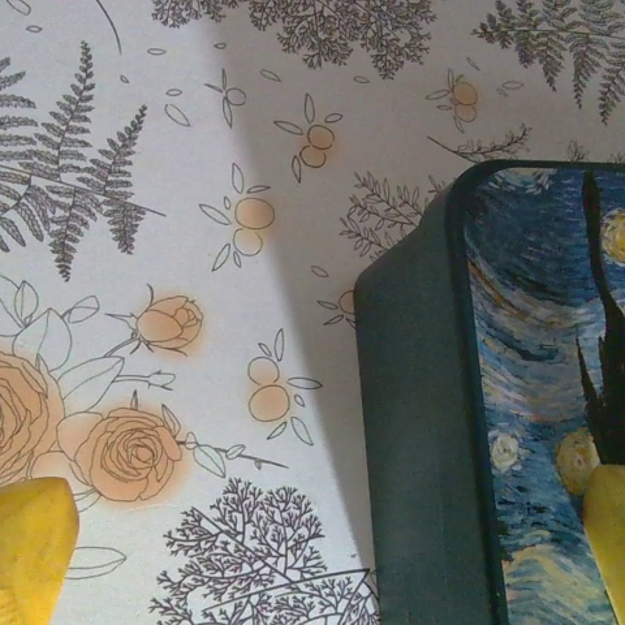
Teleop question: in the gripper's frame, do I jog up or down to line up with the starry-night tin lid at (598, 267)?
up
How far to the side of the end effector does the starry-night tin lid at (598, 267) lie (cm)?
right: 5.5 centimetres
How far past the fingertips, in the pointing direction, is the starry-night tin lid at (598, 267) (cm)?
about 2.7 centimetres
